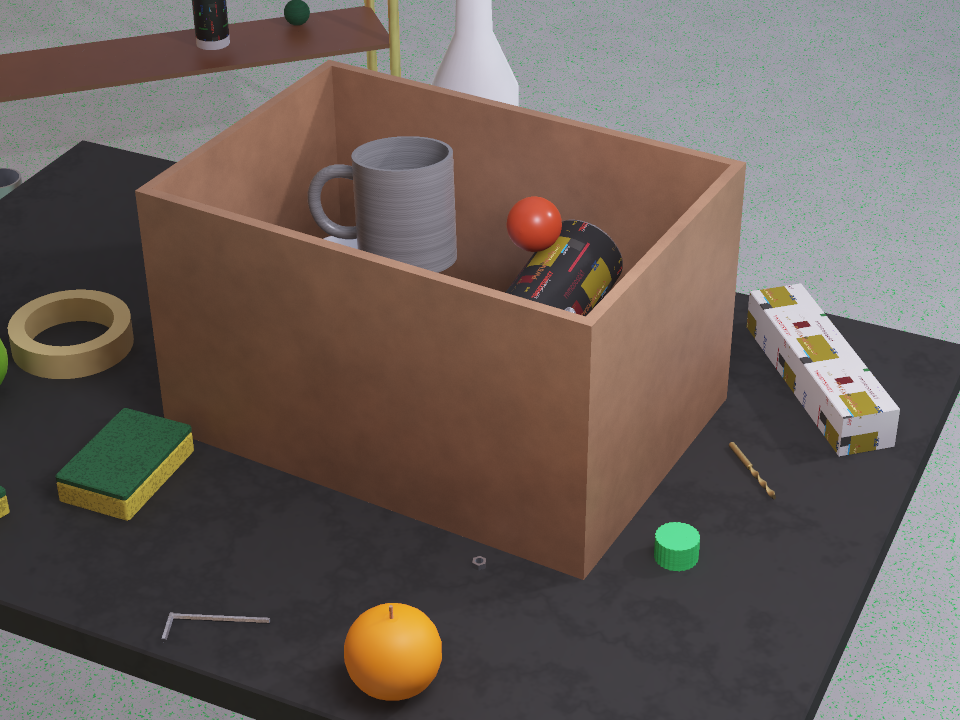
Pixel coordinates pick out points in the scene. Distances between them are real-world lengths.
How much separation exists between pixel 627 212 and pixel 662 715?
42.9 centimetres

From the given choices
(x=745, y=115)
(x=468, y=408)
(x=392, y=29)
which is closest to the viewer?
(x=468, y=408)

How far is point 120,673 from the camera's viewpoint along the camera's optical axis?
84.99 inches

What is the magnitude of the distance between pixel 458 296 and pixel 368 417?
0.153 metres

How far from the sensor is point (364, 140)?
5.137ft

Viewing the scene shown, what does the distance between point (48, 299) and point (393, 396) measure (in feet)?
1.390

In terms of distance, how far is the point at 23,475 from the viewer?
1.441 metres

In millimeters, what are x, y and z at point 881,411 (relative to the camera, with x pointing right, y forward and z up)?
(314, 1438, -40)

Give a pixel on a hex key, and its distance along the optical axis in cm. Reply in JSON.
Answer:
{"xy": [209, 618], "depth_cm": 129.8}

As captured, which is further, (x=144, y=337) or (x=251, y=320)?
(x=144, y=337)

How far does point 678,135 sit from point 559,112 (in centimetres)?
22.9

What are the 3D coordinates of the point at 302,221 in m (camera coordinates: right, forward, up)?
(-0.152, 1.570, 0.118)

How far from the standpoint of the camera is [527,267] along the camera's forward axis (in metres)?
1.420

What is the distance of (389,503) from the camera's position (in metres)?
1.398

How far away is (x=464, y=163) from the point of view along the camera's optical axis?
152.3cm

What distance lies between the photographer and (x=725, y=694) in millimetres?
1236

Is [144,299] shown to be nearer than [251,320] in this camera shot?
No

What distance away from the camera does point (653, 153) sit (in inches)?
56.04
